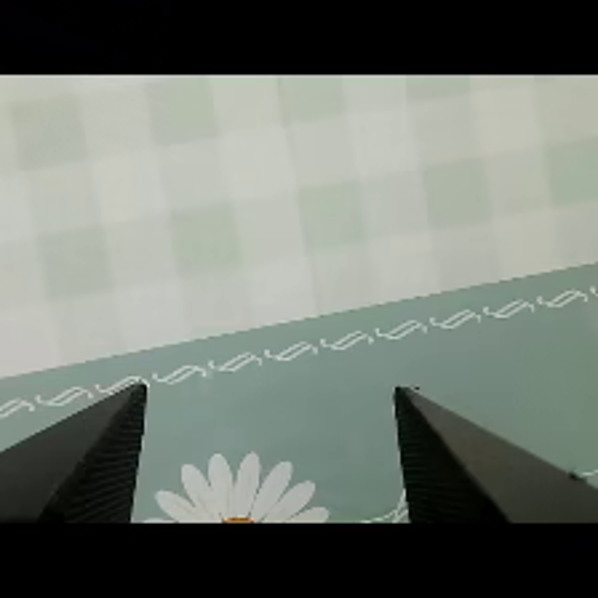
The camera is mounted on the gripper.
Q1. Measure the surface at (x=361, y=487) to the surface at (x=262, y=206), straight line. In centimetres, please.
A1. 18.5 centimetres.

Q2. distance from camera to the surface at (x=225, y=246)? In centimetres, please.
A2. 39.1 centimetres.

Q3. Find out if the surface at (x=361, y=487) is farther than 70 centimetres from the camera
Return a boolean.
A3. False

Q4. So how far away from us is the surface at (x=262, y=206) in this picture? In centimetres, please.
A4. 39.1 centimetres.

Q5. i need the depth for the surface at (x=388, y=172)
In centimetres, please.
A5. 39.5 centimetres.

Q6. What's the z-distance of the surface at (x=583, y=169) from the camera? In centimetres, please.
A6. 40.3 centimetres.

